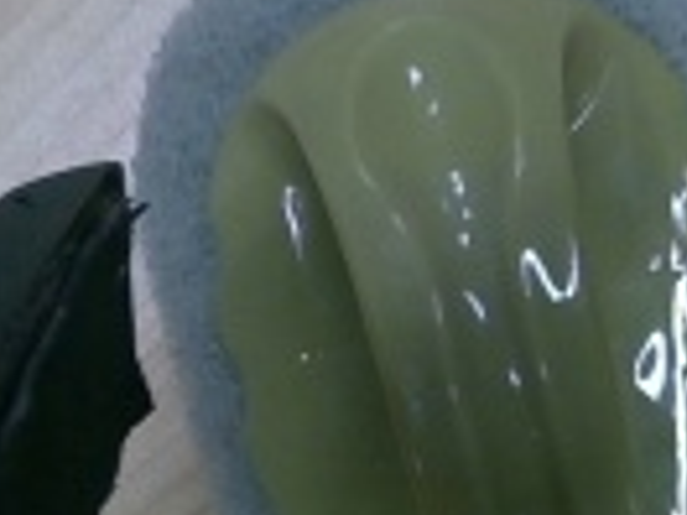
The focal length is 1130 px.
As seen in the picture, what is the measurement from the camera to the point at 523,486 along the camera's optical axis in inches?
4.79

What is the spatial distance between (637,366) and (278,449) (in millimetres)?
42

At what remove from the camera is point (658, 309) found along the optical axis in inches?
4.60

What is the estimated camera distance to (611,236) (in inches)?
4.91

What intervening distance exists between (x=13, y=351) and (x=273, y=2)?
8.8 centimetres

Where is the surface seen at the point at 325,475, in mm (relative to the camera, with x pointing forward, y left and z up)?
(131, 2, -25)

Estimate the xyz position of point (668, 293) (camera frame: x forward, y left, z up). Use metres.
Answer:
(0.115, -0.033, -0.004)

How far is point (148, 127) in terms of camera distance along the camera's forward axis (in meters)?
0.161

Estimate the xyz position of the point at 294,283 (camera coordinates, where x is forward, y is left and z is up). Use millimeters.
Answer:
(128, 6, -3)

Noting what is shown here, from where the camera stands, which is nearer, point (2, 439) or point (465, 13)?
point (2, 439)

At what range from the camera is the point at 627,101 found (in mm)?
129

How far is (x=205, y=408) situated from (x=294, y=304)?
0.121 ft

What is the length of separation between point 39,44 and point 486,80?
0.076 meters

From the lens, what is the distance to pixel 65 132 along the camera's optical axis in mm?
166

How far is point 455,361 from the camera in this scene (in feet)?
0.395

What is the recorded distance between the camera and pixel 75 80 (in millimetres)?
165

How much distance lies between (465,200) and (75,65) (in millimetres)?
73

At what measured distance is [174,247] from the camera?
15.3 centimetres
